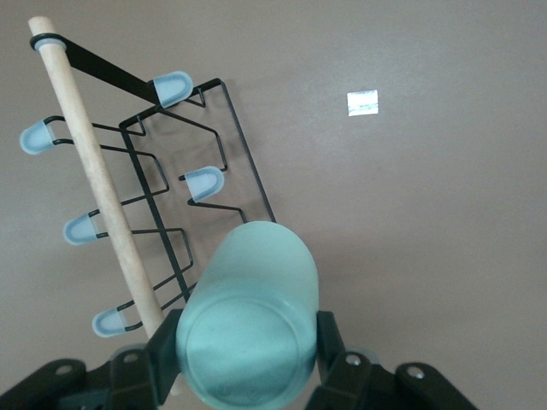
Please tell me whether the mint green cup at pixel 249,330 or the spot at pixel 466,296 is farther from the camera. spot at pixel 466,296
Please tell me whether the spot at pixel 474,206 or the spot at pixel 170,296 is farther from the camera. spot at pixel 170,296
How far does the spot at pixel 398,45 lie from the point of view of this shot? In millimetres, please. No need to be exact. 334
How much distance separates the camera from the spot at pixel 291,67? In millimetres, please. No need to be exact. 352
